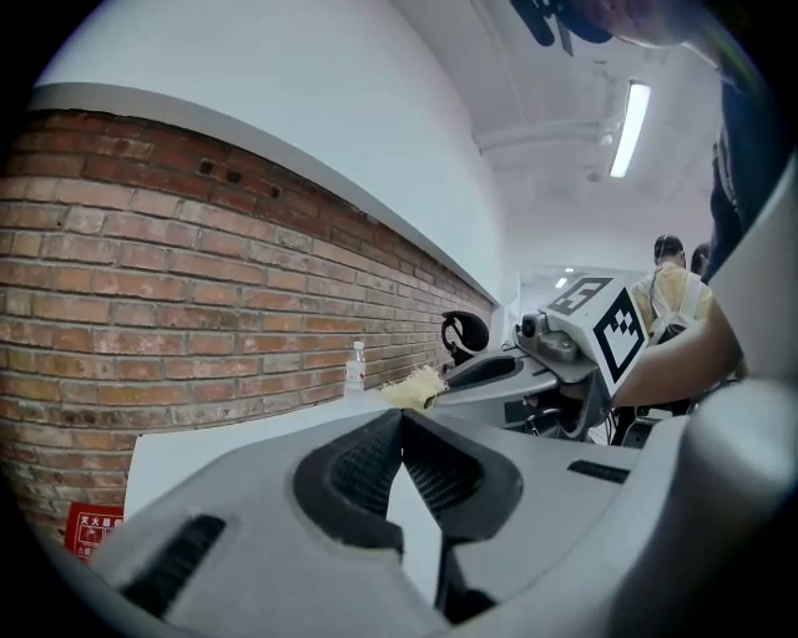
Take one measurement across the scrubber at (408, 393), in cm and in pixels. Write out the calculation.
True span ≈ 4.8 cm
Edge pixels: (391, 403), (441, 377)
Span in the image = √((441 − 391)² + (403 − 377)²) = 56 px
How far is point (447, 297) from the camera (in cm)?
132.0
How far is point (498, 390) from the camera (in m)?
0.12
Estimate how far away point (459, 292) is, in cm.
150.1
